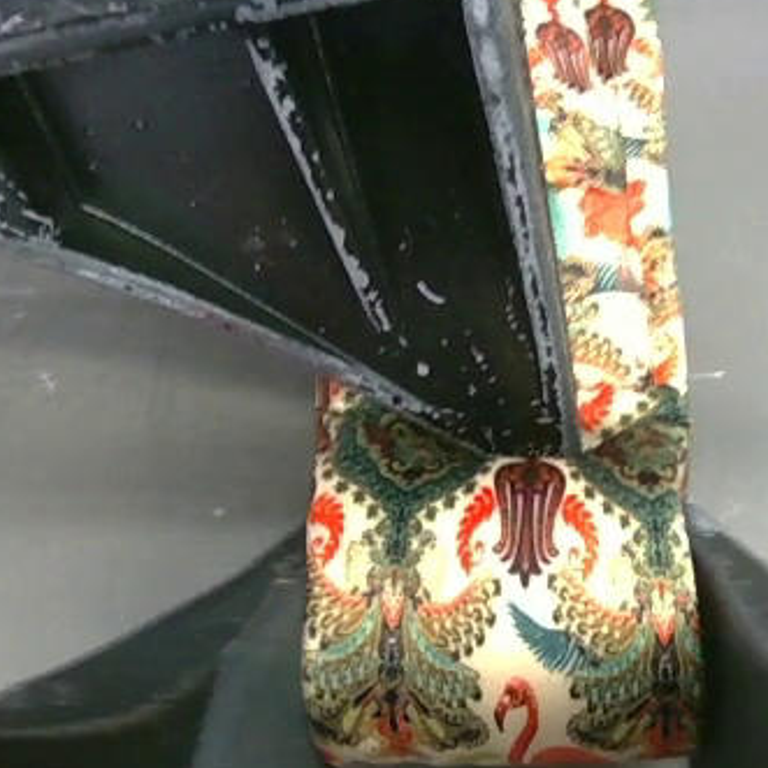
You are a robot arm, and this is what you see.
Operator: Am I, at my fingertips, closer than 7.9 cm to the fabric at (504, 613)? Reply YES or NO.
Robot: YES.
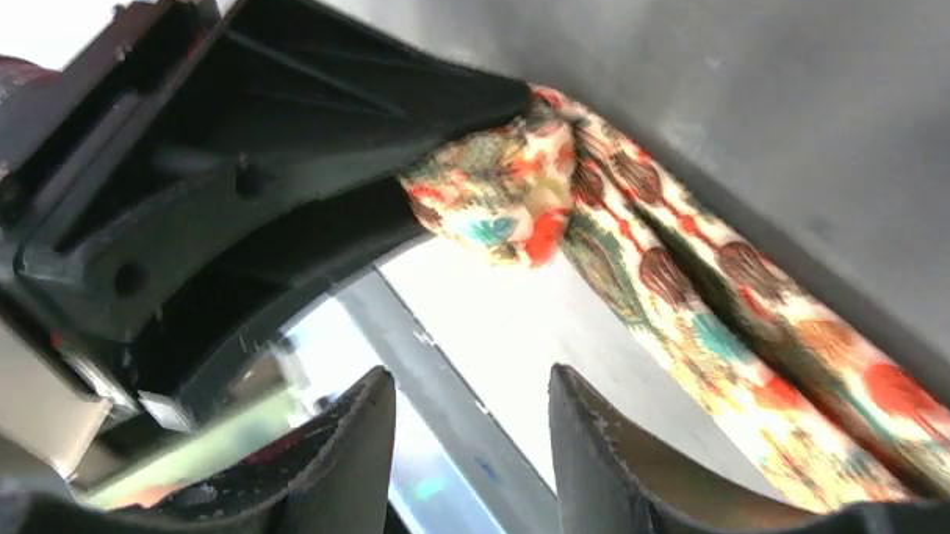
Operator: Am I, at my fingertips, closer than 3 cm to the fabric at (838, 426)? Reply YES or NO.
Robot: NO.
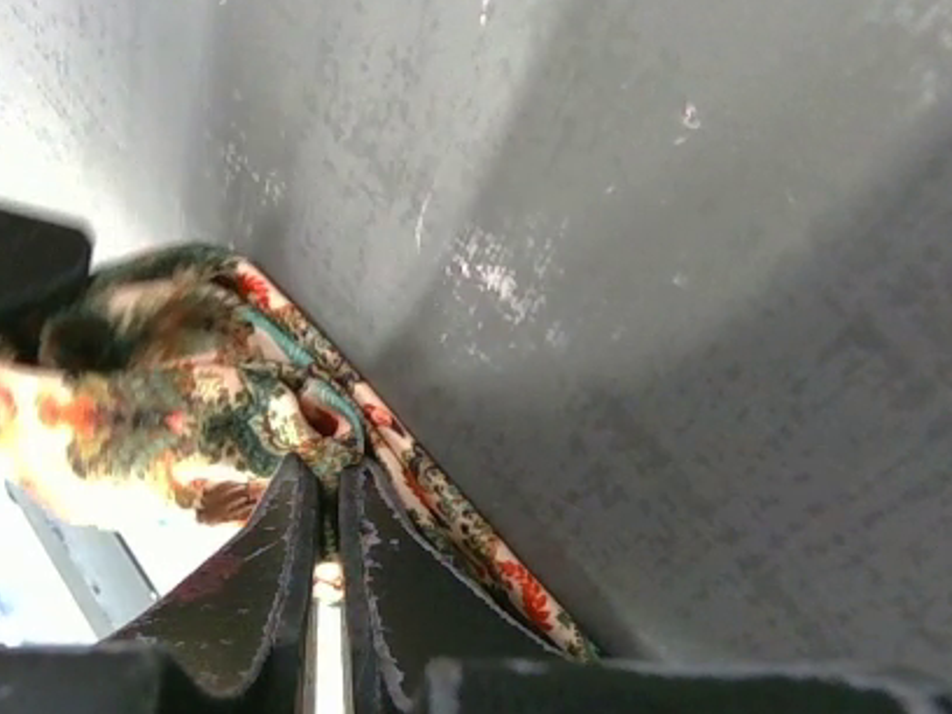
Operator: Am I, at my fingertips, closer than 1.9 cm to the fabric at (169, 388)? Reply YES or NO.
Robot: NO.
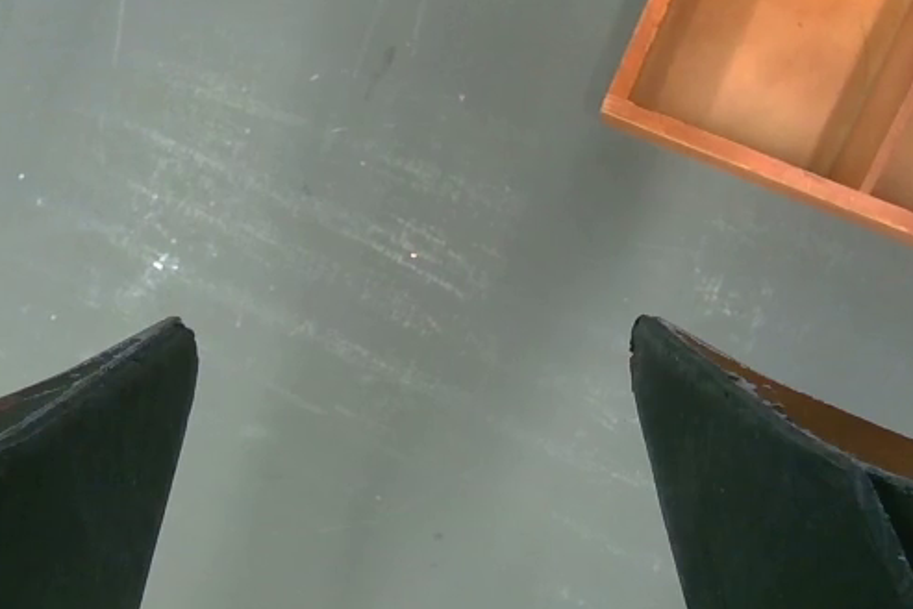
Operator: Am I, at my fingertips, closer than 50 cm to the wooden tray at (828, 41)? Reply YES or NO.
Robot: YES.
